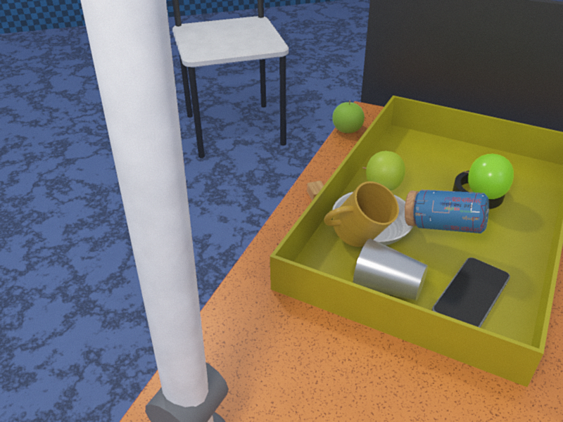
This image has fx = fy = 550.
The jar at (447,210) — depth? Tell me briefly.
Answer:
Somewhere near 87.8 centimetres.
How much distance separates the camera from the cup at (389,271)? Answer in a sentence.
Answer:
It's 82.8 centimetres away.
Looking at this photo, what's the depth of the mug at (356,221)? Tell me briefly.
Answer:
Depth: 85.5 centimetres.
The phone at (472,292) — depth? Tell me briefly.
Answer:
Roughly 87.1 centimetres from the viewpoint.
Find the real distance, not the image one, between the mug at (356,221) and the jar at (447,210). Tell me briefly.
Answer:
Straight line: 15.2 centimetres.
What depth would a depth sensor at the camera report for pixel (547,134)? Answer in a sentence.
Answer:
It's roughly 114.0 centimetres from the lens.
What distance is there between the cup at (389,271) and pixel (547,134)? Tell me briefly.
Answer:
Estimated: 56.0 centimetres.
